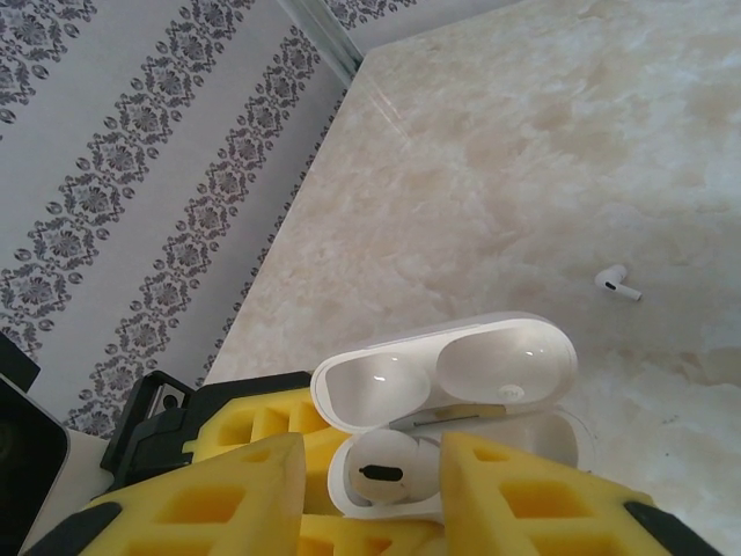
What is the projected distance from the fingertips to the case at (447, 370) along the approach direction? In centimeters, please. 1.4
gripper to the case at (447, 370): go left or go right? right
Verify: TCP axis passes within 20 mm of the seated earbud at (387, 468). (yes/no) Yes
